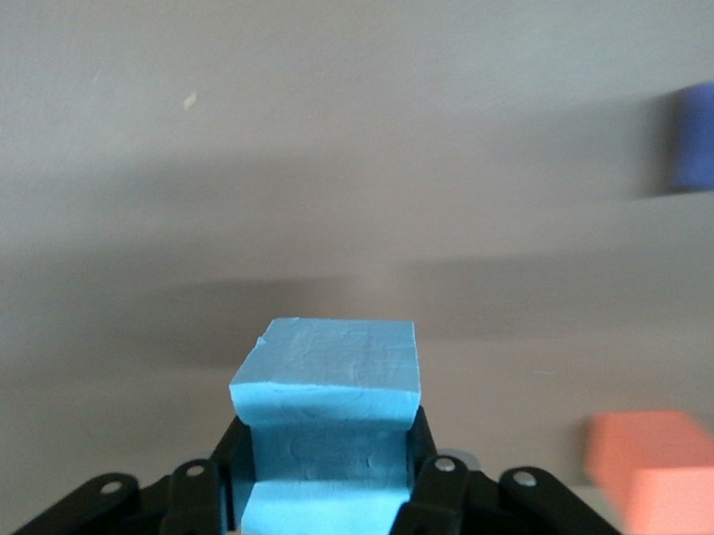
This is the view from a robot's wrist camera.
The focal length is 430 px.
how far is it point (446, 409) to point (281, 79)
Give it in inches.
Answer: 10.3
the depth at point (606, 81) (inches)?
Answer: 10.0
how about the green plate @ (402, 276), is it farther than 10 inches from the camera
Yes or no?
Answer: No green plate in this image.
